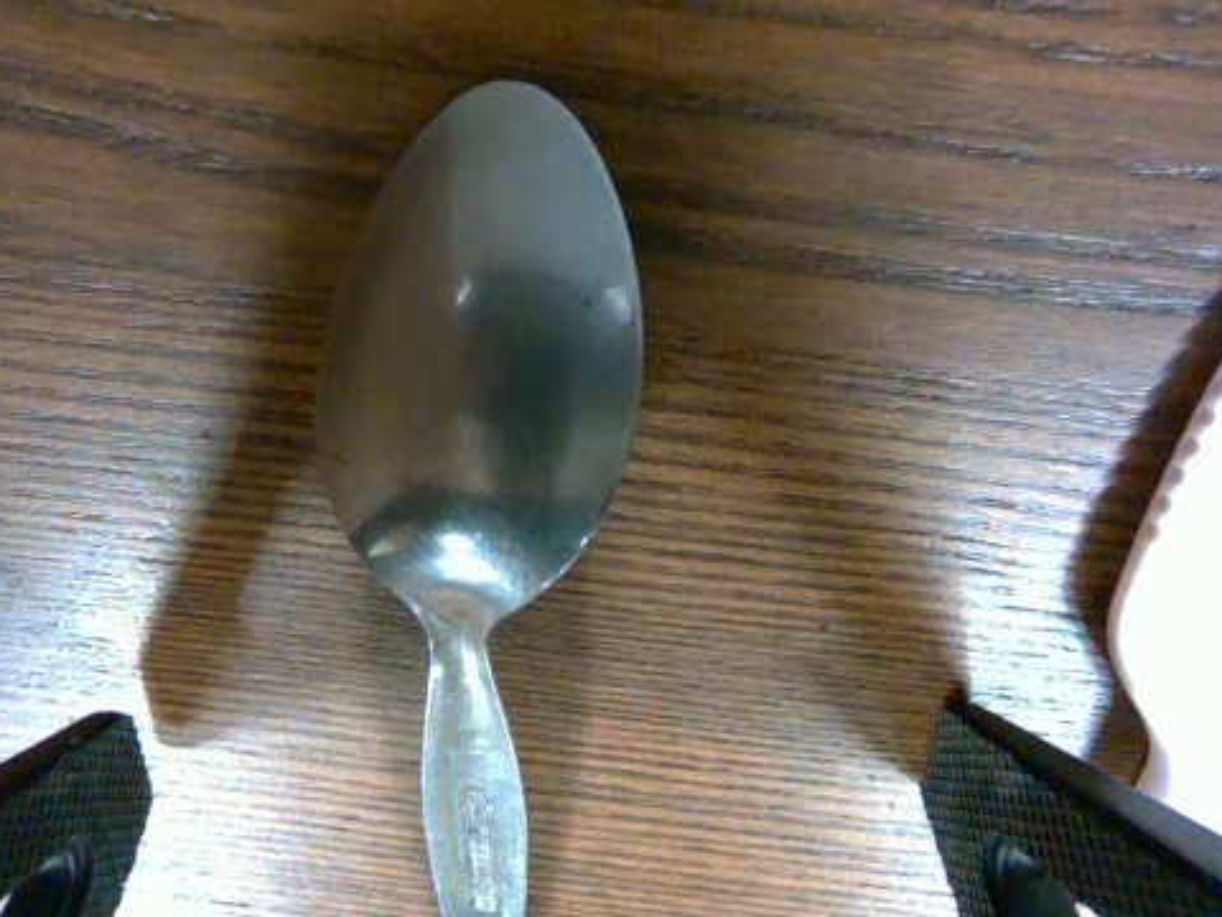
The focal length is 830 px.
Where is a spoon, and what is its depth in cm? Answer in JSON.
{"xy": [479, 378], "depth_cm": 6.6}
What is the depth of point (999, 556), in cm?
8.5
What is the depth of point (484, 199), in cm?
6.5
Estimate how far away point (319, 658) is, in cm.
9.5
